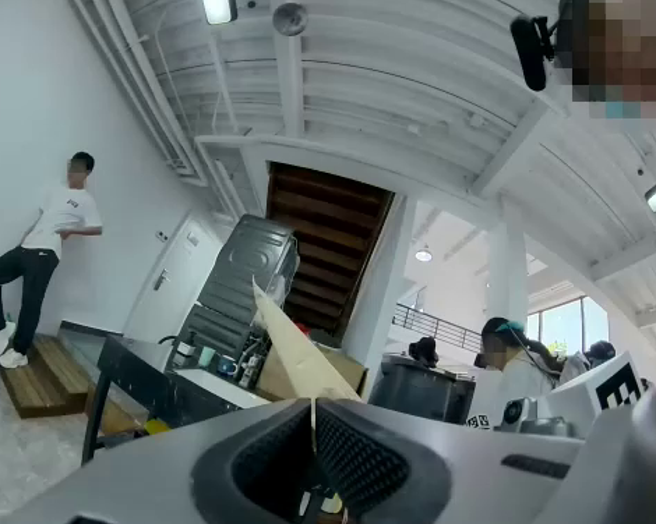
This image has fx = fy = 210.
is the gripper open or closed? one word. closed
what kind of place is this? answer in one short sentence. it's an indoor workspace with white walls, a high white ceiling and a wooden staircase.
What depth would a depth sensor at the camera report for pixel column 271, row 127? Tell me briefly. 6.2 ft.
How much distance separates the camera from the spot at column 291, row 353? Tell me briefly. It's 0.5 ft away.
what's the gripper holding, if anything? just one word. nothing
